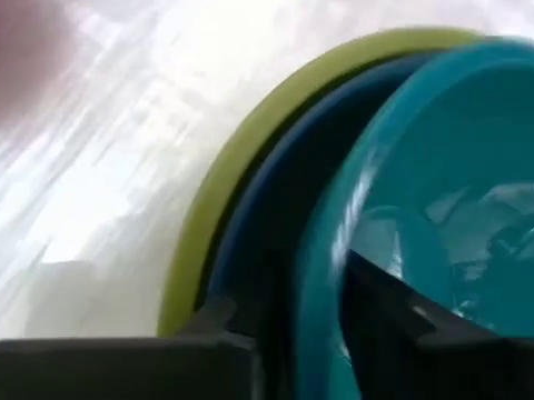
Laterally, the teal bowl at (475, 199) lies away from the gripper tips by 7 cm to the right.
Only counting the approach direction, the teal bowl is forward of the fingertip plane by 4 cm.
